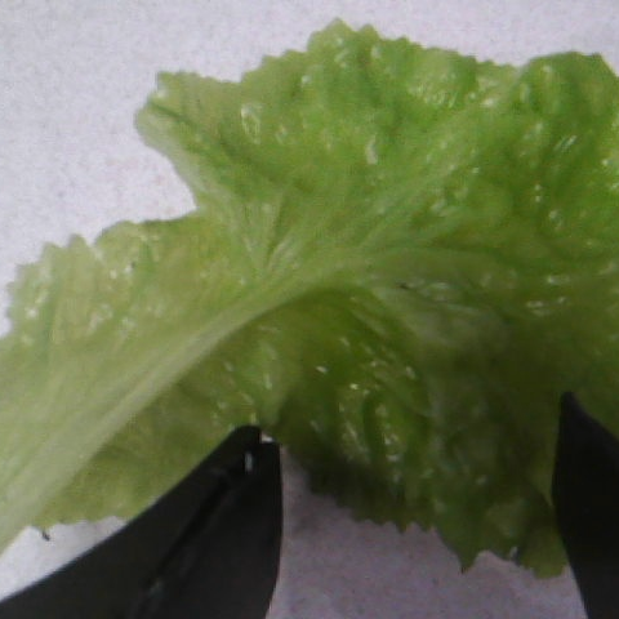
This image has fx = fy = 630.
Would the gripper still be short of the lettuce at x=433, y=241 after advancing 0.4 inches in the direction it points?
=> Yes
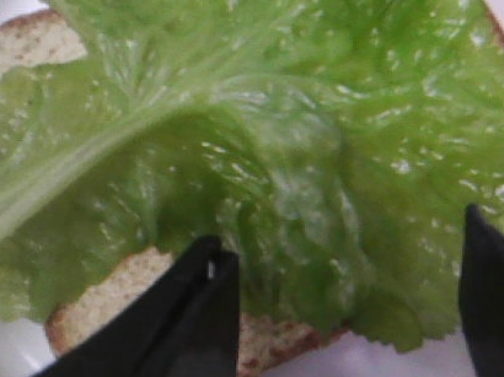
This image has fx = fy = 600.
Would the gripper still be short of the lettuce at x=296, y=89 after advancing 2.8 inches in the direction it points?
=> No
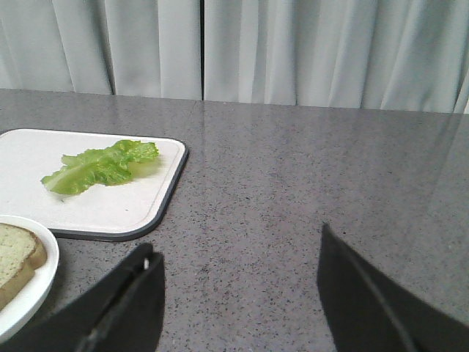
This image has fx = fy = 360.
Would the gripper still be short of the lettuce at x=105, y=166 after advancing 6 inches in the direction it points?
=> Yes
